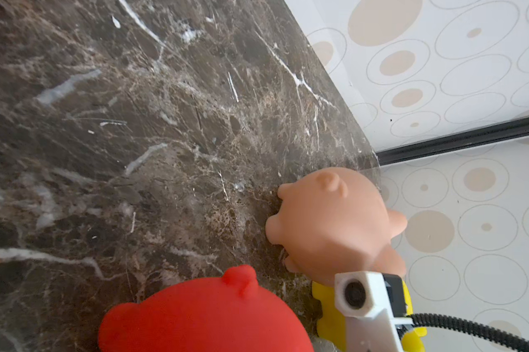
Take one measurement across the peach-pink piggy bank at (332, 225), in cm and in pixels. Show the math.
Actual size ~ 14.1 cm
Endpoints: (267, 235), (405, 216)
Size in the image = sqrt((405 - 267)**2 + (235 - 216)**2) = 139 px
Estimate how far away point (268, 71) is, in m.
0.325
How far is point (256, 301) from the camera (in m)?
0.135
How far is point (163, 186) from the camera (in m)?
0.192
